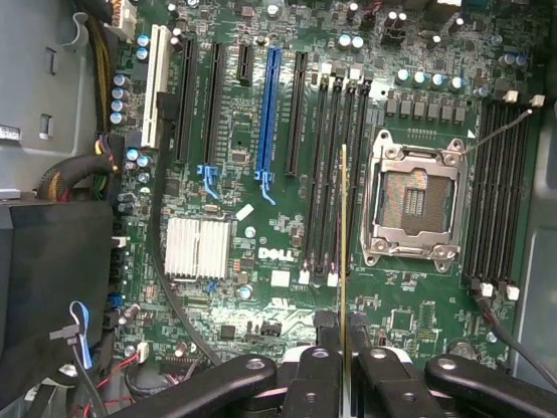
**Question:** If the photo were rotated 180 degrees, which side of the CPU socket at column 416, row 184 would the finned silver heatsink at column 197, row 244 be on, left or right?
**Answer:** right

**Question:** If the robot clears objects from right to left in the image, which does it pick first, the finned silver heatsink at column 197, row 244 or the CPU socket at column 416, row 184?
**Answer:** the CPU socket

